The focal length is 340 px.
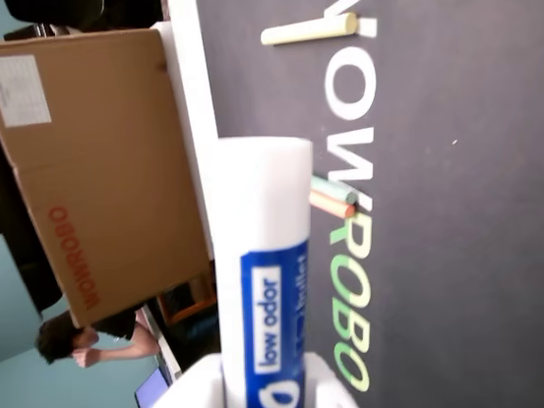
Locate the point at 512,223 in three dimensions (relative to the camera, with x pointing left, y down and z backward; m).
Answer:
(-0.100, 0.008, -0.142)

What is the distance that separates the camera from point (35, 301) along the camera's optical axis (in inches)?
20.07

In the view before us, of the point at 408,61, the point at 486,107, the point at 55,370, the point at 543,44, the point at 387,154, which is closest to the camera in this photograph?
the point at 543,44

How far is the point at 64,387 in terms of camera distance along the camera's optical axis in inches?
93.60

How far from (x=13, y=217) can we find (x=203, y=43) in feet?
1.18

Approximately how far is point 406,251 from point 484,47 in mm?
107

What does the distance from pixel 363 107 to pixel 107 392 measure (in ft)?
9.05

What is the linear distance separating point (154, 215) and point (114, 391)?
2.34 metres

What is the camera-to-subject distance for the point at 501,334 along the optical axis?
159 mm

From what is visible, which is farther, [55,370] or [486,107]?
[55,370]

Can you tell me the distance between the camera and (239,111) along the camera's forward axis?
313 millimetres

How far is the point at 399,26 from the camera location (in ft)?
0.53

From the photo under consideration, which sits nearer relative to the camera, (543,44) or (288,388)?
(288,388)

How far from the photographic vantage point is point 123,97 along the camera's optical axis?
47.8cm

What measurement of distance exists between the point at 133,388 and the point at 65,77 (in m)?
2.45

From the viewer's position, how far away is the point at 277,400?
7.7 centimetres

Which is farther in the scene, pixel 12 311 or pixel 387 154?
pixel 12 311

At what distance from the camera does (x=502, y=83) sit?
0.430ft

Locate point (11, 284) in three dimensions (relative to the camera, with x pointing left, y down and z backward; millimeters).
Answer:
(1971, 611, -2606)

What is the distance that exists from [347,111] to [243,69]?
12.3cm

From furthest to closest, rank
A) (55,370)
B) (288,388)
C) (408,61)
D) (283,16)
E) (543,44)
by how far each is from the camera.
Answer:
(55,370) → (283,16) → (408,61) → (543,44) → (288,388)

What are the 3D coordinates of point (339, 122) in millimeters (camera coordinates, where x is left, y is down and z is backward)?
(-42, -50, -210)

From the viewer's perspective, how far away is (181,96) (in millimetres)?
513
